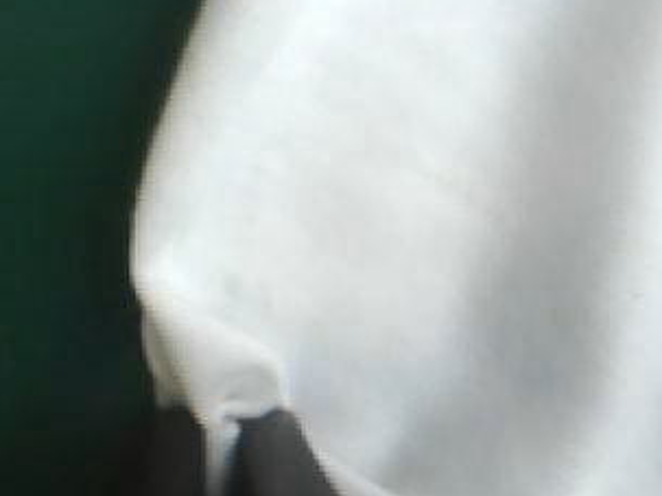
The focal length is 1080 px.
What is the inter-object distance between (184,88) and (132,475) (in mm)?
36

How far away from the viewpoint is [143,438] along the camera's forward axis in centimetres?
10.6

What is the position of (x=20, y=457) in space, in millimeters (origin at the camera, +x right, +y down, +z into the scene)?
(-32, 22, 111)

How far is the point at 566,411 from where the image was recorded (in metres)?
0.117

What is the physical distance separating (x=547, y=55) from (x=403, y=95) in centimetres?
1.4

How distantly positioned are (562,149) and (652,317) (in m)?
0.021

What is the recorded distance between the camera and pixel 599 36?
0.342ft

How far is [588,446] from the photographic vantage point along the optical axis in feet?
0.391

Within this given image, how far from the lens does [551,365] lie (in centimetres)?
11.5

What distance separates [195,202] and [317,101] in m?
0.015

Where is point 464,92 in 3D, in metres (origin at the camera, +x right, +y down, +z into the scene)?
(0.013, -0.015, 0.105)

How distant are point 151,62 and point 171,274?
0.068ft

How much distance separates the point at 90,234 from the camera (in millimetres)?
101

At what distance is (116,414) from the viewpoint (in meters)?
0.110

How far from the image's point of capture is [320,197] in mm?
106

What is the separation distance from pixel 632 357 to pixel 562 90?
0.029m

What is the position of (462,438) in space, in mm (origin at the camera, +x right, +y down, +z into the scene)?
(14, 20, 119)

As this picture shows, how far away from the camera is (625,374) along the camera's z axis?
0.383 feet
